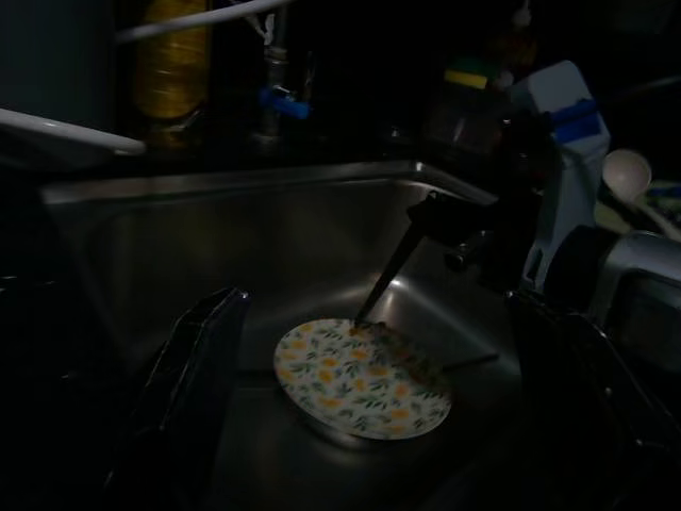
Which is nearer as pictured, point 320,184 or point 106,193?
point 106,193

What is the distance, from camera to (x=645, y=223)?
0.581 metres

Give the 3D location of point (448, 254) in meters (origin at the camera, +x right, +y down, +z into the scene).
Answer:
(0.065, 0.004, 0.270)

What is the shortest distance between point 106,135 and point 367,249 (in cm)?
39.9

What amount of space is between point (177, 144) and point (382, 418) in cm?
35.4

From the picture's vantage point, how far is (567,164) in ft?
0.720

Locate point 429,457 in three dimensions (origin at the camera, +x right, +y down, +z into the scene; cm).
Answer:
(8.9, 21.4, 44.5)

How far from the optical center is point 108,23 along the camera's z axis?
35.2cm

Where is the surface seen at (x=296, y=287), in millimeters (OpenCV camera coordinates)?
(-64, 53, 600)

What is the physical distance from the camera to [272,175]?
20.38 inches

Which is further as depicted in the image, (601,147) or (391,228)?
(391,228)

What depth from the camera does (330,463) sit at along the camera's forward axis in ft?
1.392

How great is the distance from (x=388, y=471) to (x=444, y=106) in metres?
0.577

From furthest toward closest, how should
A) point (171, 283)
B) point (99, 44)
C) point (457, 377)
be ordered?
point (457, 377) > point (171, 283) > point (99, 44)

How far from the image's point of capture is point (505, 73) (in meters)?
0.780

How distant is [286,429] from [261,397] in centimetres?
4.9

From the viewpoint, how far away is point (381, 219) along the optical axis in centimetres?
64.8

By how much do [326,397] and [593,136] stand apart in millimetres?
313

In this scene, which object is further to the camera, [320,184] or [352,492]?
[320,184]

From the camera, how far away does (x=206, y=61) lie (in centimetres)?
46.0

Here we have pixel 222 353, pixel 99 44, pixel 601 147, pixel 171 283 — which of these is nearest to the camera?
pixel 222 353

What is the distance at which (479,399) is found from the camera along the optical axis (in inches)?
20.83

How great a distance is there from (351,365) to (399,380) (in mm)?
53
